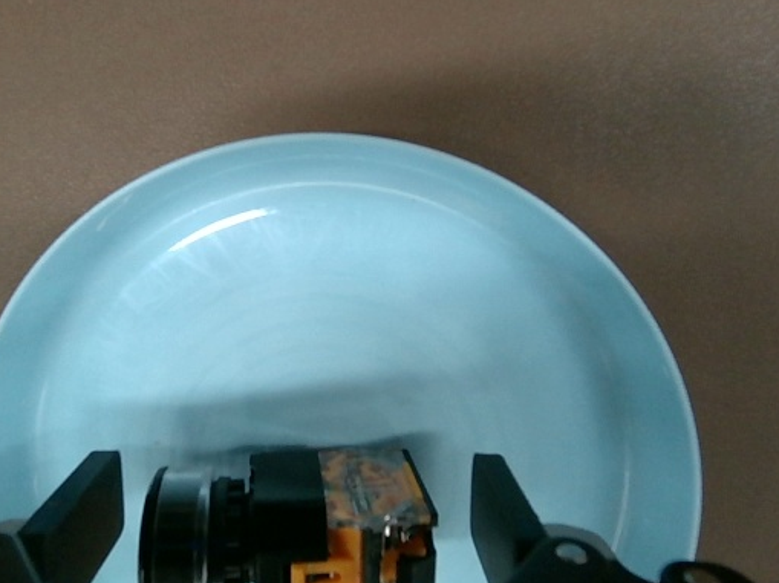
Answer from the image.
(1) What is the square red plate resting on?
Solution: The plate is actually round and light blue, and it rests on a brown surface.
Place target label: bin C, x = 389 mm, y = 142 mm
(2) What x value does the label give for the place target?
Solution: The label gives an x value of 389 mm.
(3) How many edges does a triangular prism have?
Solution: A triangular prism has nine edges.
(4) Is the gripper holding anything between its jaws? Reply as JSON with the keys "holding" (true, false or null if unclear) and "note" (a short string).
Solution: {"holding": null, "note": "A black and orange object is between the open jaws, with visible gaps on both sides, but its lower part is out of view."}
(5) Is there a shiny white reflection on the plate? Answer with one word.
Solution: Yes
